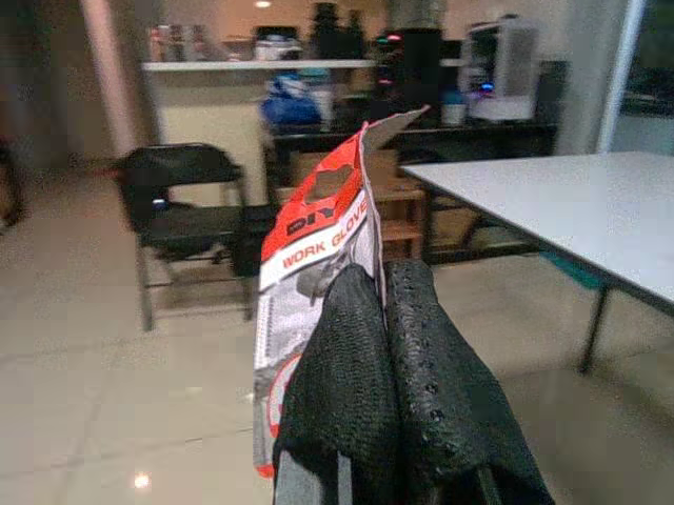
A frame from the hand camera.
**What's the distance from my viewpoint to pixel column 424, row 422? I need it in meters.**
0.057 meters

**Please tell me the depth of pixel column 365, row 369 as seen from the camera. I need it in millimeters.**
63 millimeters

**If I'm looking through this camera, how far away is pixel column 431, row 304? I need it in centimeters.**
7.7 centimeters

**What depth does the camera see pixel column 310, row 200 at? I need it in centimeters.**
15.9 centimeters

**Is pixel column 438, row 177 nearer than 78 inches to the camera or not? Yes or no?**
yes

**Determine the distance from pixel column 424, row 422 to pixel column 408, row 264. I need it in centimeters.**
3.7 centimeters

